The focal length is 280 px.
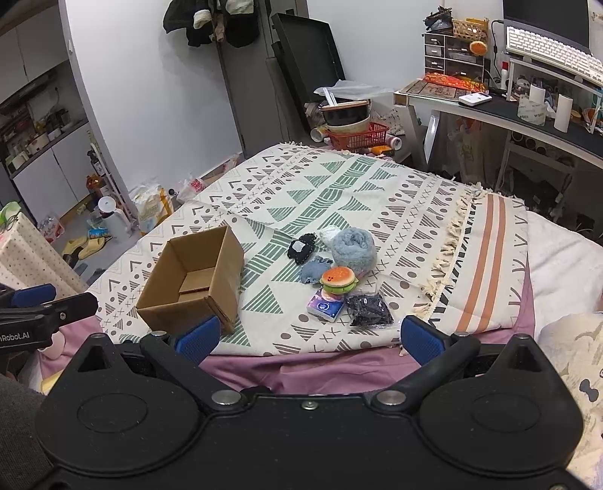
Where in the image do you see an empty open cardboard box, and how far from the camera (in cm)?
[196, 279], 57.3 cm

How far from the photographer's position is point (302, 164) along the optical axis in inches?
34.01

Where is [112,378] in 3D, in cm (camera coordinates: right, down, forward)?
(-5.0, 3.3, 5.3)

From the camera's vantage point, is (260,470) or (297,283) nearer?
(260,470)

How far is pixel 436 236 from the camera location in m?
0.56

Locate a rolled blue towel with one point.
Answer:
(354,251)

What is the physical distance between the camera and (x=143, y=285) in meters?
0.61

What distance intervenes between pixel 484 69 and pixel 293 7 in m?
0.96

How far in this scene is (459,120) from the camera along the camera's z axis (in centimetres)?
87.8

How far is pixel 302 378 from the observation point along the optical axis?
38.3 centimetres

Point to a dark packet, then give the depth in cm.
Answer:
[369, 309], 42.8 cm

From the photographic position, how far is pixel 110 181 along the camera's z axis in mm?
1500

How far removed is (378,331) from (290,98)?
952mm

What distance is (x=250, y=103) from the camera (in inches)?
65.19

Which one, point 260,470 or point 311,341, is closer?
point 260,470

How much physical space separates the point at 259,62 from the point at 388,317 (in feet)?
5.24

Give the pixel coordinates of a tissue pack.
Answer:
(325, 306)

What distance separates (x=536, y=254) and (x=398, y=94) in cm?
53.0

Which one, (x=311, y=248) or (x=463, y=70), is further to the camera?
(x=463, y=70)

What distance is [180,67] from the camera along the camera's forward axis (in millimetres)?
1330

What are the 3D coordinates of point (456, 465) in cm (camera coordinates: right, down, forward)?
(2.6, 3.8, 3.3)

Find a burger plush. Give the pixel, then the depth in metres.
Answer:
(338, 280), 0.446 metres
